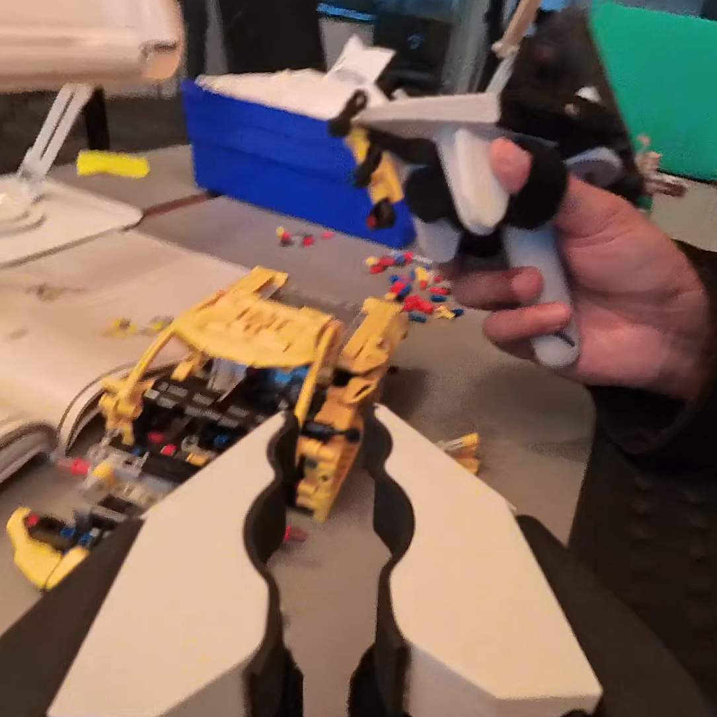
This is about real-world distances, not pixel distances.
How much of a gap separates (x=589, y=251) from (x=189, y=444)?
22.0 centimetres

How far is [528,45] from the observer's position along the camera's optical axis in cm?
35.6

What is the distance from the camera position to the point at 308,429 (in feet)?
0.773

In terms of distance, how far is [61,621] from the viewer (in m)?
0.067

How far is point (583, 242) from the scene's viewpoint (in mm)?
288

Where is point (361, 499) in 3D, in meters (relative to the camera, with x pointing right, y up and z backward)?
(0.001, -0.075, -0.266)

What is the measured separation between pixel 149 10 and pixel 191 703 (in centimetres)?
56.7

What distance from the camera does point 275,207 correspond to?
642 millimetres

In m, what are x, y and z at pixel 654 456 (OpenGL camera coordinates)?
(0.179, -0.063, -0.325)

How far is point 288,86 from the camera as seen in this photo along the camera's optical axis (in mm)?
689

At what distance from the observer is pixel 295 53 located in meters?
1.572

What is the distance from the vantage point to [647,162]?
1.237 metres

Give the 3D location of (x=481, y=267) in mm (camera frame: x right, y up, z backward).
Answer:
(69, 46, -321)

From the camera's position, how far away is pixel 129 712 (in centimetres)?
5.5

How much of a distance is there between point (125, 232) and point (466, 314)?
322 millimetres
